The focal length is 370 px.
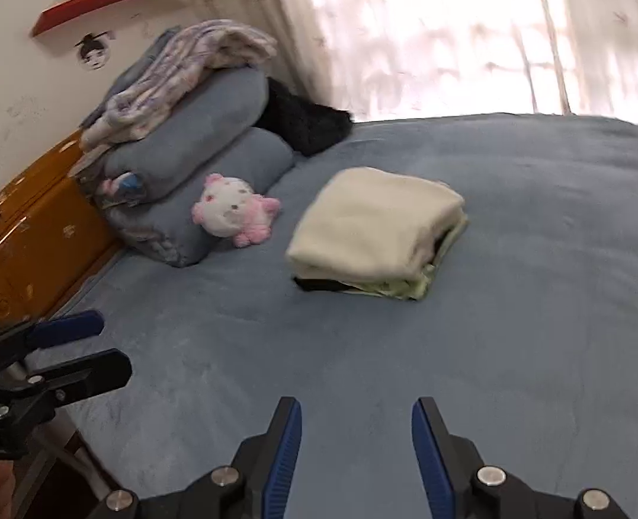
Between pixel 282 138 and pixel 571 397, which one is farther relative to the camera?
pixel 282 138

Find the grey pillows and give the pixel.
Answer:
(201, 165)

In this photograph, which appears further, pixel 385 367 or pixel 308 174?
pixel 308 174

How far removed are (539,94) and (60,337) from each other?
1.46 metres

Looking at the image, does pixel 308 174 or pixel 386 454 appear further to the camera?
pixel 308 174

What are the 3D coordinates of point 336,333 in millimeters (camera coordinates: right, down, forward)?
(29, 123, 599)

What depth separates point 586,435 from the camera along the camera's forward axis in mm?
306

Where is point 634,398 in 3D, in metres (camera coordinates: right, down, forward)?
(0.397, 0.161, 0.306)

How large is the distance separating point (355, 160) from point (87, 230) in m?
1.00

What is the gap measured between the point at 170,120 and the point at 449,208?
0.81 meters

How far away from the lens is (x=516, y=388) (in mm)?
401

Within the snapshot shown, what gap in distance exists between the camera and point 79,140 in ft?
3.64

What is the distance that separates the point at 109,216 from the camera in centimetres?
110.5

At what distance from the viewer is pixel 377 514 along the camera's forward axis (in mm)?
334

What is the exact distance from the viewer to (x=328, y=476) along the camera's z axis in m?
0.40

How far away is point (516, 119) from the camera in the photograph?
1.07 m

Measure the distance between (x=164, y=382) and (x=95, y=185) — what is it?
0.79 meters

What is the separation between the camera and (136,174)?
0.89 meters
